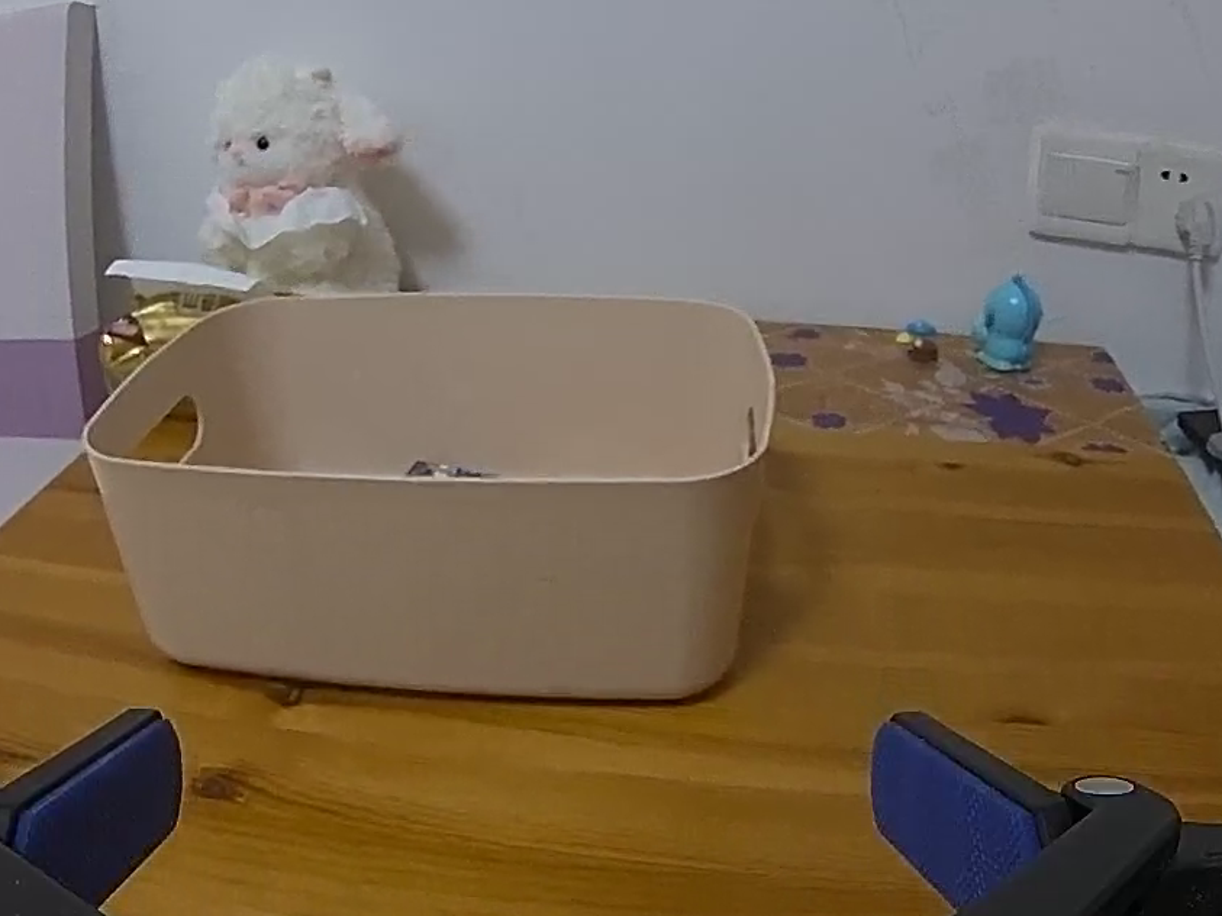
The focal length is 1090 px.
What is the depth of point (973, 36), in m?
0.728
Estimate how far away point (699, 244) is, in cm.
84.6
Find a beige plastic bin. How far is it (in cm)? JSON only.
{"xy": [429, 571], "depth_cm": 41.8}
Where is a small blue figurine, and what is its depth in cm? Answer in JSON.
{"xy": [1005, 322], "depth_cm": 74.7}
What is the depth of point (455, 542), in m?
0.408
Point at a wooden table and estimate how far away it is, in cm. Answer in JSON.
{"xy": [953, 616], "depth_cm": 50.5}
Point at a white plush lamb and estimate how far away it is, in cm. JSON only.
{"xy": [293, 178], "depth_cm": 76.4}
